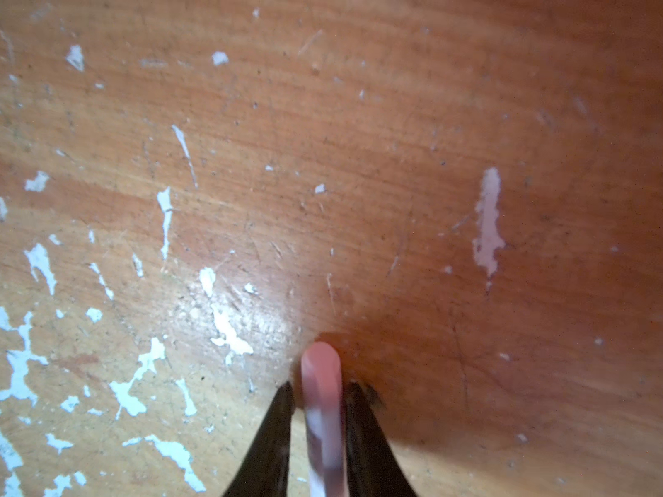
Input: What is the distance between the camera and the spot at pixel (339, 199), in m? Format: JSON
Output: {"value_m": 0.09}
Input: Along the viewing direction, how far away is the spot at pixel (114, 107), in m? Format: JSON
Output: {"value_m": 0.09}
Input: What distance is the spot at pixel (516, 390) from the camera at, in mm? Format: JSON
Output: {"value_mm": 91}
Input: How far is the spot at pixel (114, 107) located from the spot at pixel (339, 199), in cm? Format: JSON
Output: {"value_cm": 8}
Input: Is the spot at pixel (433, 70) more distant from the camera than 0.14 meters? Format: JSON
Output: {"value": false}
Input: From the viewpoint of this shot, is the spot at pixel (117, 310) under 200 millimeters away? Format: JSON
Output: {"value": true}
